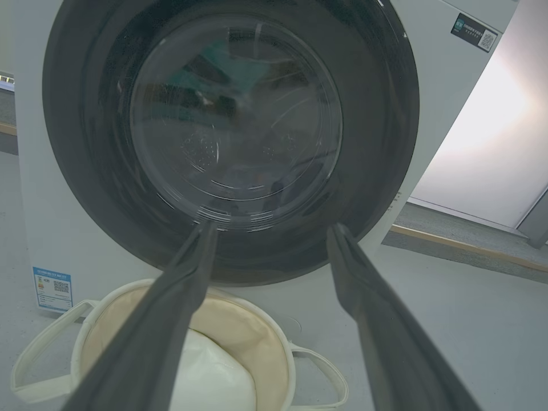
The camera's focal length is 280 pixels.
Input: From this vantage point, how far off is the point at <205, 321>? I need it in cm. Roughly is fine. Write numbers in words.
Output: Fifty-four centimetres.
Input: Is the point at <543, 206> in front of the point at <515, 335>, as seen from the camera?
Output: No.
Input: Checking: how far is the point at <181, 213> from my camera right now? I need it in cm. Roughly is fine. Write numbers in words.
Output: Forty-eight centimetres.
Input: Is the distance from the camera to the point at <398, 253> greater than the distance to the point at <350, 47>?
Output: Yes.
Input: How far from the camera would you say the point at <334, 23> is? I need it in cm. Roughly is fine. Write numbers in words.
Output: Thirty-three centimetres.
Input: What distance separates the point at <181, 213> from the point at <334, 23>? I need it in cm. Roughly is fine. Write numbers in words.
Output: Thirty-six centimetres.
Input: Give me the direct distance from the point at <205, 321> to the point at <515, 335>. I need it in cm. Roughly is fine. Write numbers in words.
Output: One hundred twenty centimetres.
